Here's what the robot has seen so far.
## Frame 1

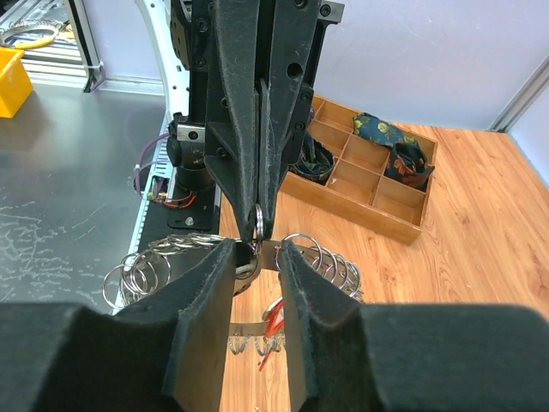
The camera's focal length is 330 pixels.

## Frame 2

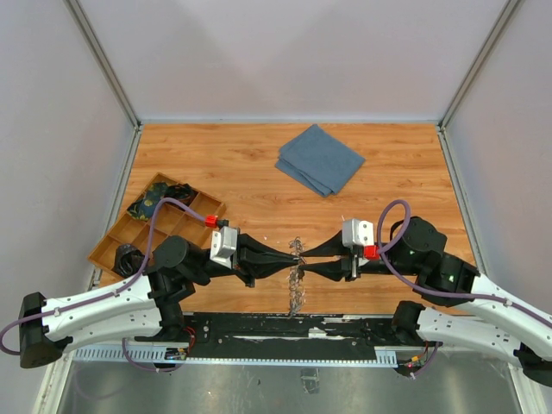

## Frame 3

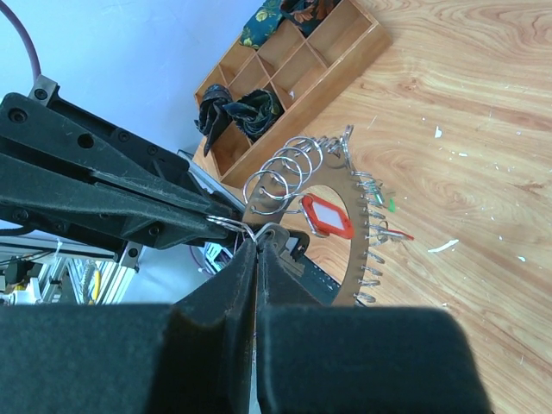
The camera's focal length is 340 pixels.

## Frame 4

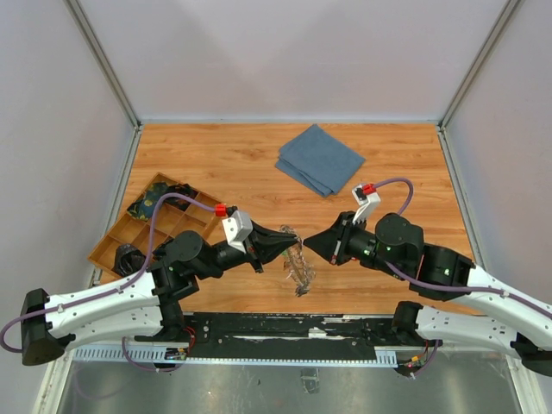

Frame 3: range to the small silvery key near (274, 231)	0.165 m
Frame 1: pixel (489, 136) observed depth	0.826 m
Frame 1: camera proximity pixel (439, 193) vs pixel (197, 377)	pixel (197, 377)
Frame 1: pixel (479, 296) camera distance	0.533 m
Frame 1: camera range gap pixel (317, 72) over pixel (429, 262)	0.208 m
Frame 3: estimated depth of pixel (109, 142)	0.190 m
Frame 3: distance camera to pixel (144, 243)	0.201 m
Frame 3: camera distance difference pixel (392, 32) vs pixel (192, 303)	0.400 m
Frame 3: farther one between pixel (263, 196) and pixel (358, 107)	pixel (358, 107)
